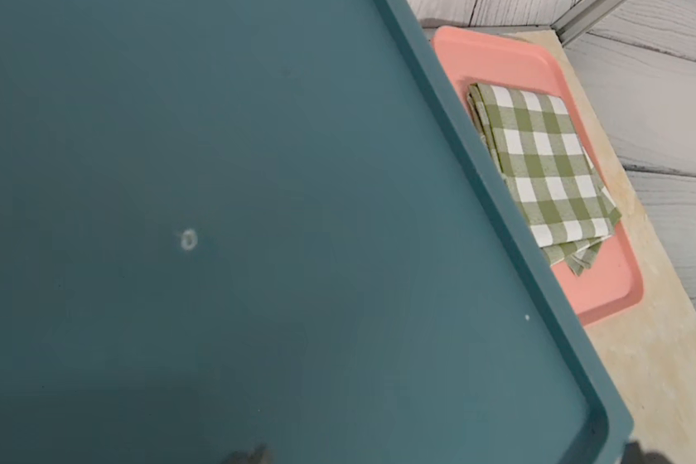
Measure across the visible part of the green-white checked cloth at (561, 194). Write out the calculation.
Actual span ≈ 18.7 cm
Edge pixels: (506, 87), (594, 259)
Span in pixels = √((594 - 506)² + (259 - 87)²) = 193 px
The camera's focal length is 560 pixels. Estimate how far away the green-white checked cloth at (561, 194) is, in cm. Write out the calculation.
Distance from the camera = focal length · actual span / span in pixels = 560 · 18.7 / 193 = 54.3 cm
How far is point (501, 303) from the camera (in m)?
0.17
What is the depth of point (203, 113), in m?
0.14
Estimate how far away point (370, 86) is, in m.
0.17
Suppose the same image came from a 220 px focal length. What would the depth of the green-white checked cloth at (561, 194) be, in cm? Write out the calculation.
Distance from the camera = focal length · actual span / span in pixels = 220 · 18.7 / 193 = 21.3 cm
